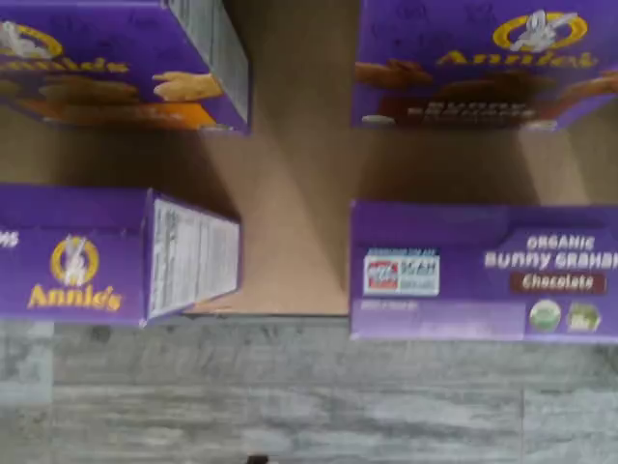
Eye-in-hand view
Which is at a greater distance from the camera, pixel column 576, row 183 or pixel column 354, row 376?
Pixel column 354, row 376, it's more distant.
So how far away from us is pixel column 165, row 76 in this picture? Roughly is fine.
Estimated at 27 cm.
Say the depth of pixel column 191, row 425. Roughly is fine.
The camera is 46 cm from pixel column 191, row 425.
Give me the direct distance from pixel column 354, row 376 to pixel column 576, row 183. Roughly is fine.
About 22 cm, straight-line.
